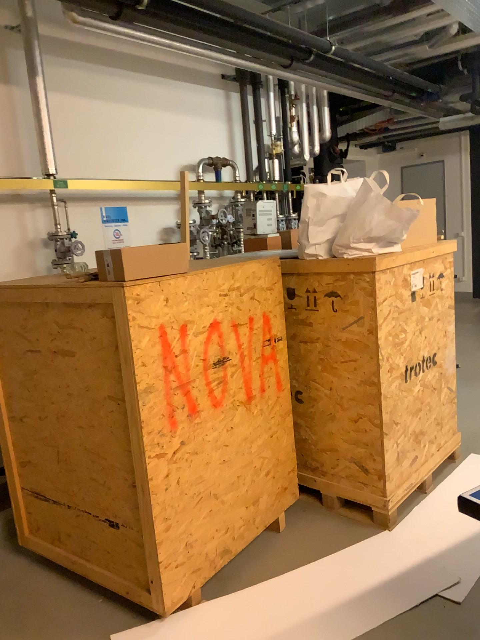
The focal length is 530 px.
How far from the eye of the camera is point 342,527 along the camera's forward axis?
2.70 metres

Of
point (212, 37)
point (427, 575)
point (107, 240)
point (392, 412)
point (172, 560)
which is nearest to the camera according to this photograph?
point (172, 560)

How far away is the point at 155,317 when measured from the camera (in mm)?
1979

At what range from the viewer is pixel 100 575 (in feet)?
7.70

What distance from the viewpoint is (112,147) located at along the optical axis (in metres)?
3.89

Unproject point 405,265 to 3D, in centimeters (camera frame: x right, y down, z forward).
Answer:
(85, -25, 272)

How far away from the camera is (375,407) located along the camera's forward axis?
2.64m

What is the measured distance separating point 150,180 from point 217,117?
1.15m

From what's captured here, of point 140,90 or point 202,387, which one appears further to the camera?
point 140,90

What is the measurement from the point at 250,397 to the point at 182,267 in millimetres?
765

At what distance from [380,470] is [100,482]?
4.51 feet

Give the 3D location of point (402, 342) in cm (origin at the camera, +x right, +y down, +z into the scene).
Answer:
(84, 15, 274)

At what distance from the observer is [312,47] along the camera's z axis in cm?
385

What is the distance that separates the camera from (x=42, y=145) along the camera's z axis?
10.9 feet

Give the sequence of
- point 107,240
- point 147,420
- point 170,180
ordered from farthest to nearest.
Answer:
point 170,180 → point 107,240 → point 147,420

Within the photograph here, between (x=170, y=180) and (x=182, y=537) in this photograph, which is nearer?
(x=182, y=537)

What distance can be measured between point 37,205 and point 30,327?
1.37 metres

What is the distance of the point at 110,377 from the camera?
206cm

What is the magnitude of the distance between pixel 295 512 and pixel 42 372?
1.54 m

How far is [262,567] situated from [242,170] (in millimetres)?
3429

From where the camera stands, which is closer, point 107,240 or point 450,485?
point 450,485

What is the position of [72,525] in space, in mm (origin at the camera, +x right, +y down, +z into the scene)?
(-764, 973, 2438)

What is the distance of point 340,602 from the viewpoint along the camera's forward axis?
218 cm
